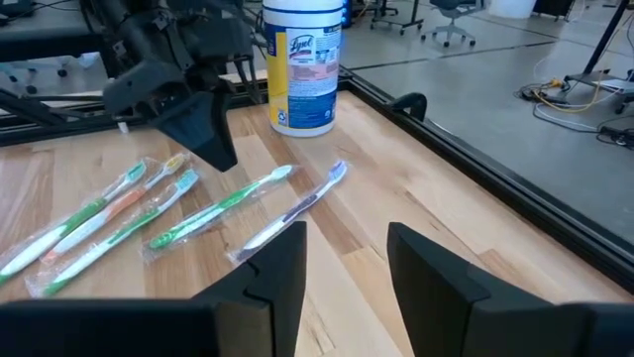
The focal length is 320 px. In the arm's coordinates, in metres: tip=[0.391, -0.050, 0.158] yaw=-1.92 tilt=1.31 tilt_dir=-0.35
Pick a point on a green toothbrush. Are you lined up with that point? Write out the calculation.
Green toothbrush: pixel (208, 214)
Spot straight below the gripper: below the image
Offset right in the image: about -0.130 m
Offset up in the image: about 0.194 m
Image right, in the arm's axes = (cos(yaw), sin(yaw)) = (cos(-1.92), sin(-1.92)) = (-0.342, -0.940)
Image up, in the arm's axes = (-sin(yaw), cos(yaw)) = (0.940, -0.342)
Move = offset right * image right + offset up * image up = -0.130 * (-0.342, -0.940) + 0.194 * (0.940, -0.342) = (0.227, 0.056) m
Goal = tip + move = (0.391, -0.050) + (0.227, 0.056) = (0.618, 0.006) m
Distance to move = sqrt(0.227^2 + 0.056^2) = 0.234 m
Lined up (within 0.02 m)? 0.234 >= 0.02, so no
